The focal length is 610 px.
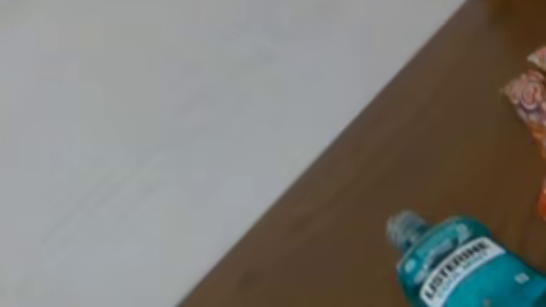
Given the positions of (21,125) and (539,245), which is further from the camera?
(21,125)

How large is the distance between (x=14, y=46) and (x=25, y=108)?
6.2cm

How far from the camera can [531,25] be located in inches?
24.41

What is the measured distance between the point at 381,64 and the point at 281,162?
0.567 ft

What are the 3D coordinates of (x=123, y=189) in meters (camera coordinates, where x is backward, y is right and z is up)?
(-0.645, -0.157, -0.037)

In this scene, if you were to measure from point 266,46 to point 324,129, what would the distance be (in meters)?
0.121

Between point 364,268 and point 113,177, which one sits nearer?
point 364,268

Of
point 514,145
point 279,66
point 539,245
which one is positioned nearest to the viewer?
point 539,245

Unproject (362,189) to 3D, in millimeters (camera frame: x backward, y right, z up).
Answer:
(-606, 88, -35)

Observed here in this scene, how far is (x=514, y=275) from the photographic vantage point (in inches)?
14.06

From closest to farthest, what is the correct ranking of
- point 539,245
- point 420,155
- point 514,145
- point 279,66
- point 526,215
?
point 539,245 → point 526,215 → point 514,145 → point 420,155 → point 279,66

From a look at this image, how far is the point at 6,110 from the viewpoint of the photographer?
597 mm

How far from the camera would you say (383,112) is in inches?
27.53

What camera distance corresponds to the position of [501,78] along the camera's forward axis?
22.96 inches

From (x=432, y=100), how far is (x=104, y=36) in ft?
1.137

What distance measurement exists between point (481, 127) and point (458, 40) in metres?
0.192

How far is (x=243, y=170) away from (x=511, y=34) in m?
0.323

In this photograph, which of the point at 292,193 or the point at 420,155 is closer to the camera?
the point at 420,155

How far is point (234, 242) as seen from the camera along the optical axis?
698 millimetres

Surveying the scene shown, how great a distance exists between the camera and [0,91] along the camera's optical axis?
593 millimetres

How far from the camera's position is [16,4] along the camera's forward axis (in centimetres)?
58.8

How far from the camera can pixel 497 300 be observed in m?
0.349

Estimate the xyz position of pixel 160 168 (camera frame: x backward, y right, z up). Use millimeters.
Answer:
(-658, -120, -15)
